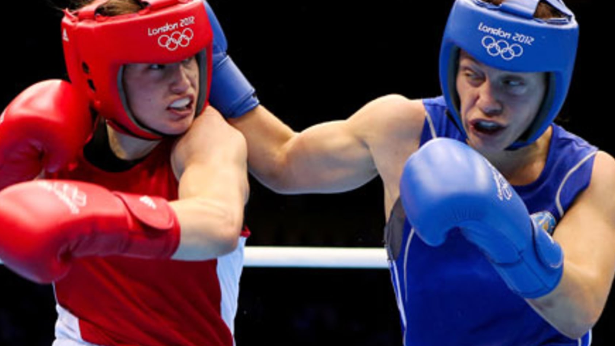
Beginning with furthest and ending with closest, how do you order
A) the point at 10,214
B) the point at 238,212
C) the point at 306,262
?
the point at 306,262 → the point at 238,212 → the point at 10,214

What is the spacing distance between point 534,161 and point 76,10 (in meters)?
0.94

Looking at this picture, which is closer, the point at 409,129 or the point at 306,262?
the point at 409,129

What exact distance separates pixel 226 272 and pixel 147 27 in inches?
20.6

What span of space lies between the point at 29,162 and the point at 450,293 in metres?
0.83

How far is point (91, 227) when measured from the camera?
3.00 m

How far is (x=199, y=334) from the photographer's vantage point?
12.8ft

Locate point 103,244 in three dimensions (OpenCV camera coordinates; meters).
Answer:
(-0.28, 0.10, 3.06)

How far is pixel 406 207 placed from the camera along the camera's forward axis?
3616mm

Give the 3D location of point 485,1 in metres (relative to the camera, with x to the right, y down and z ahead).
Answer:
(0.34, -0.32, 4.19)

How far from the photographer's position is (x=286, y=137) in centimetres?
463

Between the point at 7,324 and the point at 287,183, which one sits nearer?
the point at 287,183

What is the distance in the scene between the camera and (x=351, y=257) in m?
5.50

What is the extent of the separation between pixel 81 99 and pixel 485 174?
0.80 m

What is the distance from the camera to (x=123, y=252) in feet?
10.3

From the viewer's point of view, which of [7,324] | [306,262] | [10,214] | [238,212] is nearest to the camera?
[10,214]

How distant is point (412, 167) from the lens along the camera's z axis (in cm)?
359

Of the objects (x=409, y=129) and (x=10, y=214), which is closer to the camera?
(x=10, y=214)

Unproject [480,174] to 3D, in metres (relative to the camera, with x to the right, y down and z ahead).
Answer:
(0.27, 0.00, 3.50)

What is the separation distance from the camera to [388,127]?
4.36 metres

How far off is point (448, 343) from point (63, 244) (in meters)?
1.27

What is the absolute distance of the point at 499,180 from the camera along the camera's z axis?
11.8 ft

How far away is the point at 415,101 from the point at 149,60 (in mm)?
785
